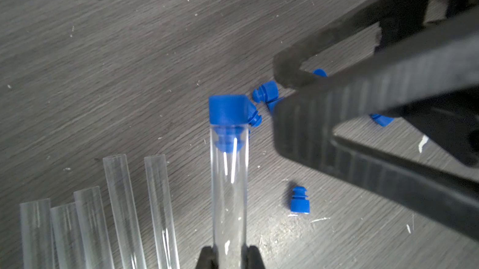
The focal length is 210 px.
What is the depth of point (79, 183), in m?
0.15
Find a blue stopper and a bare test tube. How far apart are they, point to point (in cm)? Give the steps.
Blue stopper: pixel (301, 204), depth ~ 17.1 cm
Bare test tube: pixel (115, 163), depth ~ 15.8 cm
Offset across the image ~ 15.2 cm
Depth offset = 17.1 - 15.8 = 1.3 cm
Total distance = sqrt(offset across the image**2 + depth offset**2) = sqrt(15.2**2 + 1.3**2) = 15.3 cm
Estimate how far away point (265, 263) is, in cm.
17.4
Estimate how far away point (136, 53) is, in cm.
17.1
